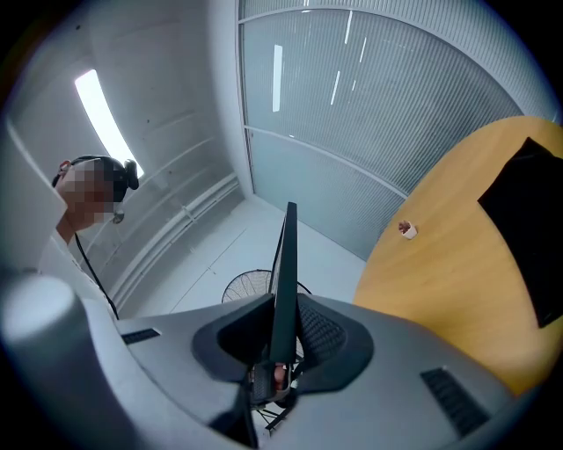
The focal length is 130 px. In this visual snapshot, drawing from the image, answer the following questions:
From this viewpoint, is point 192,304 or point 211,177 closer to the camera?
point 192,304

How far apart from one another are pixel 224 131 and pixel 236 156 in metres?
0.390

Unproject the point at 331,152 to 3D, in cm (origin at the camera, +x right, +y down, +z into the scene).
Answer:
(42.0, -64.7, 102.8)

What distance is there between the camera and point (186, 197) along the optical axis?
217.3 centimetres

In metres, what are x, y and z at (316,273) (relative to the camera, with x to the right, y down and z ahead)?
(0.462, 0.647, 1.751)

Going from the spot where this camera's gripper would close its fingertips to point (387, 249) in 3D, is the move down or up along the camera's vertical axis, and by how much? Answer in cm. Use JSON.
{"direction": "down", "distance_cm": 6.6}

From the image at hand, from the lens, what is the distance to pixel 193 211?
1.779 m

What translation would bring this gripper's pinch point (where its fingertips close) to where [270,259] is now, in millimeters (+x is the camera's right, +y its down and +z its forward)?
(-170, 424, 1793)

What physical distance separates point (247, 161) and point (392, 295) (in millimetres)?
1985

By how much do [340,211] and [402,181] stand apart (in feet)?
2.310

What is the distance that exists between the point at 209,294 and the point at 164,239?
3.397 feet

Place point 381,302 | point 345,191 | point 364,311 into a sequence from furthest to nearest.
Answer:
point 345,191
point 381,302
point 364,311

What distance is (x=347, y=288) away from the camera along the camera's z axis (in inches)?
64.86

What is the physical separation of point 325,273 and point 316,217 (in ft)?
2.601

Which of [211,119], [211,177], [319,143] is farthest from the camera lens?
[211,177]

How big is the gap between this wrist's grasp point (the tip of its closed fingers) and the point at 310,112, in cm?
125.5

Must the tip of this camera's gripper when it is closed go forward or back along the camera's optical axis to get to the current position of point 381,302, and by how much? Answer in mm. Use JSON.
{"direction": "forward", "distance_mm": 302}

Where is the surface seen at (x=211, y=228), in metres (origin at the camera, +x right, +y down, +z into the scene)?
(-1.249, 0.035, 2.176)

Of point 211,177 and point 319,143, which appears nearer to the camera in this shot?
point 319,143

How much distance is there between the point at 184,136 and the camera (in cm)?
166.9

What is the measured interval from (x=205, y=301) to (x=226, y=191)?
1.740m

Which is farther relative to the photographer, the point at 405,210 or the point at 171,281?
the point at 171,281

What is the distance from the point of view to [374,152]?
808 mm

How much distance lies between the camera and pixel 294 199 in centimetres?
177.0

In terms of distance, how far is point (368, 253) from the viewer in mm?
1590

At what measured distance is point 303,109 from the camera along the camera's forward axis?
874 mm

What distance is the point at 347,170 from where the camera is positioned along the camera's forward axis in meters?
1.045
